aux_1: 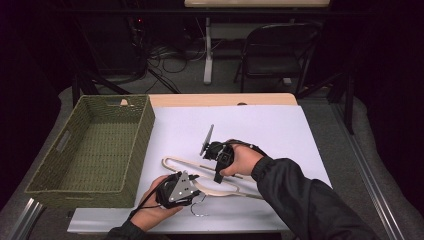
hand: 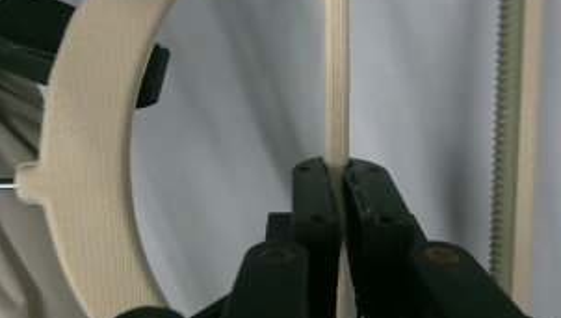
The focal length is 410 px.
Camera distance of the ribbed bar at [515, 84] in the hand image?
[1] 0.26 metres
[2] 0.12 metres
[2] 0.12 metres

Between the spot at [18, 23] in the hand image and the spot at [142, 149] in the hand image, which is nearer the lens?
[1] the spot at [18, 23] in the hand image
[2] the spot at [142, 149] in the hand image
[1] the spot at [18, 23] in the hand image

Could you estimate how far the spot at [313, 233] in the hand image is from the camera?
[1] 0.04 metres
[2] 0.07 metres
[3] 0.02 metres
[2] 0.07 metres

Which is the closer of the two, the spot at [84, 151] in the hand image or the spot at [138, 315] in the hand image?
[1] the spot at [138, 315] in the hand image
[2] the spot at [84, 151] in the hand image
[1] the spot at [138, 315] in the hand image

